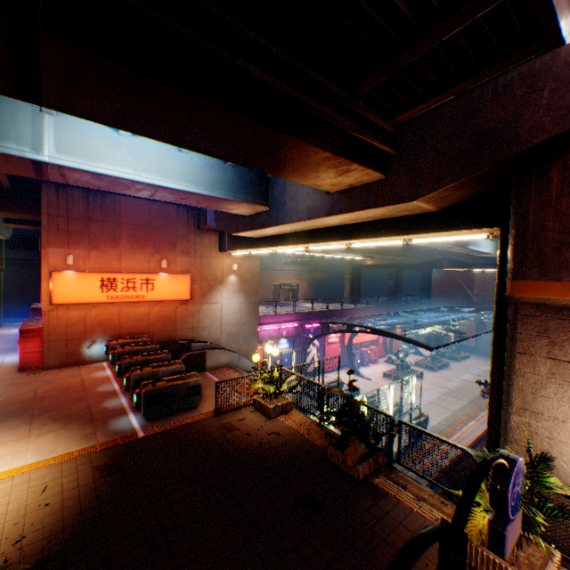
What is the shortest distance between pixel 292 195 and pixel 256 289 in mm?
11061

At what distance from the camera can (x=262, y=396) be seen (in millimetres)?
10383

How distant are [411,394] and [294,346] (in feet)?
42.7

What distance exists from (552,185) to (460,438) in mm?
20483

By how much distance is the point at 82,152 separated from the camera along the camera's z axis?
26.1ft

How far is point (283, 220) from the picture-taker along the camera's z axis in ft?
36.7

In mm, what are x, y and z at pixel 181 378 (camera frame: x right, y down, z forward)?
(-3655, 3310, 10039)

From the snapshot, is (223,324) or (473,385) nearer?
(223,324)

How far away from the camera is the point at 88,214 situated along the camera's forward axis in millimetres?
14391

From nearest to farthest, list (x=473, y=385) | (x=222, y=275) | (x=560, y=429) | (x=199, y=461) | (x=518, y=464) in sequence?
(x=518, y=464) → (x=560, y=429) → (x=199, y=461) → (x=222, y=275) → (x=473, y=385)

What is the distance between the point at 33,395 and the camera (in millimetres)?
10805

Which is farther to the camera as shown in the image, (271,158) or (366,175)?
(366,175)

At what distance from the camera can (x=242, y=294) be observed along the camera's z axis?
20203mm

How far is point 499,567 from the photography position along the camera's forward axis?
14.9ft

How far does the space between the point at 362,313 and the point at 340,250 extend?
9.33 meters

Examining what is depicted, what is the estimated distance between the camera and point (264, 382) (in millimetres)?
10180

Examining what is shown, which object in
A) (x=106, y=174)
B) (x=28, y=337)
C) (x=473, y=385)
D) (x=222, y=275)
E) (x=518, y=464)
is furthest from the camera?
(x=473, y=385)

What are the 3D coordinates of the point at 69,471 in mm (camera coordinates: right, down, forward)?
(-5180, 4493, 6863)

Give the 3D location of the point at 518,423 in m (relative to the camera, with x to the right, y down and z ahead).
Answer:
(4.95, 2.93, 6.04)

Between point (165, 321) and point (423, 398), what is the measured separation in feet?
77.1

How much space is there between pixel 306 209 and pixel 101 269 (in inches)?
453

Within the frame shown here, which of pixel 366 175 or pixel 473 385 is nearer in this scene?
pixel 366 175

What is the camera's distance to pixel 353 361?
32.4 metres
